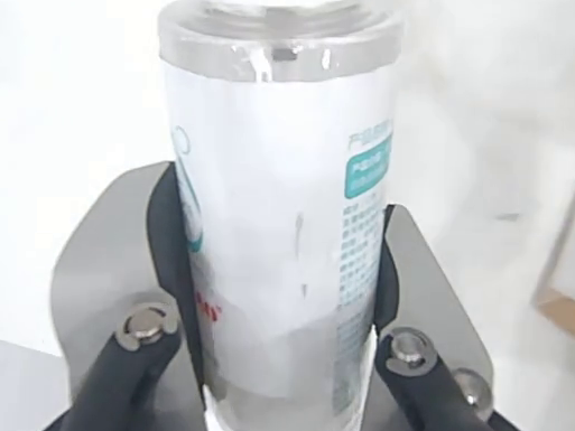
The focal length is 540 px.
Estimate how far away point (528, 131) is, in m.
0.27
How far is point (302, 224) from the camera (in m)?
0.09
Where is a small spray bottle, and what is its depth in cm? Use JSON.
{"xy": [276, 56], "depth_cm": 7.7}
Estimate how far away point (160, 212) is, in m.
0.11
